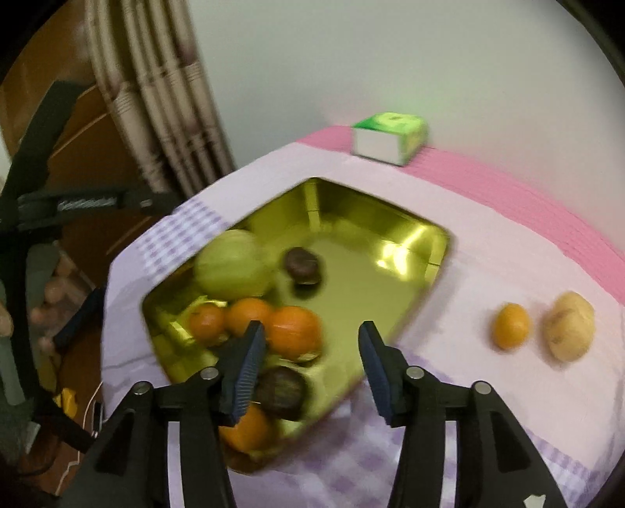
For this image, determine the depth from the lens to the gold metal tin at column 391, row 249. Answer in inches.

about 9.3 inches

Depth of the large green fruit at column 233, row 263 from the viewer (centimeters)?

about 17.6 centimeters

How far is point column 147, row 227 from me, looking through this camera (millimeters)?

about 1061 millimeters

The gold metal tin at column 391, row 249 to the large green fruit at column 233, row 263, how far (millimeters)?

about 155 millimeters

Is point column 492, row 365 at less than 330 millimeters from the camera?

yes

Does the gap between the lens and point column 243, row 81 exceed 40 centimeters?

yes

